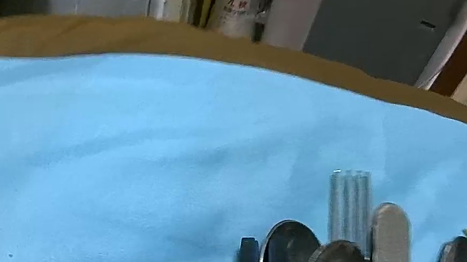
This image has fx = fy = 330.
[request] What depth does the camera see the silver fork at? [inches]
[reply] 6.1 inches
